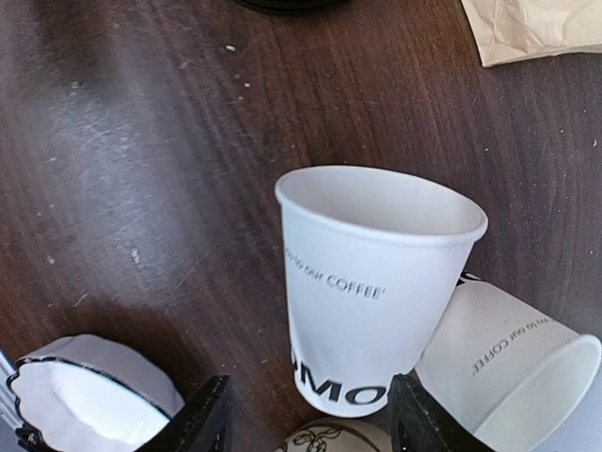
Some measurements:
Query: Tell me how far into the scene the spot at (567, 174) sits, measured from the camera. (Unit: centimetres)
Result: Roughly 19.4 centimetres.
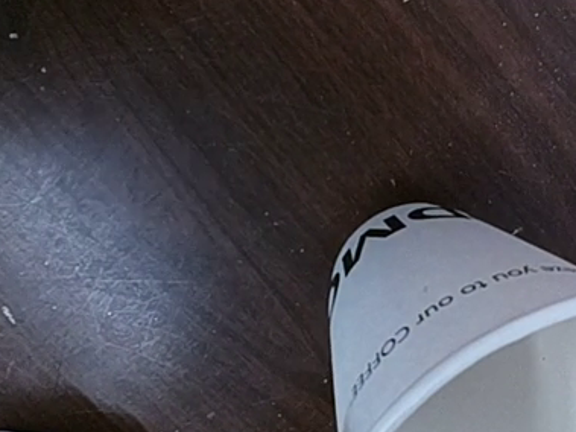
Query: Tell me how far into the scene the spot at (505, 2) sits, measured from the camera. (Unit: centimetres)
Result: Roughly 18.3 centimetres.
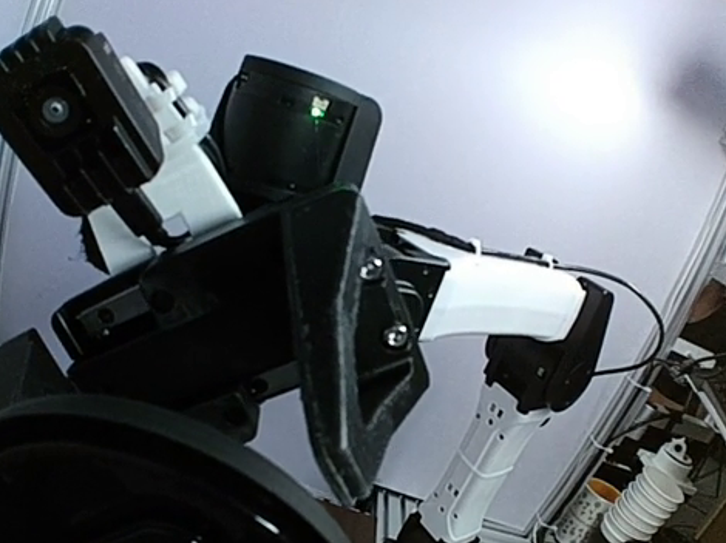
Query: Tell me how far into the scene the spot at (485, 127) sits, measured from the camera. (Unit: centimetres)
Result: Roughly 65.4 centimetres.
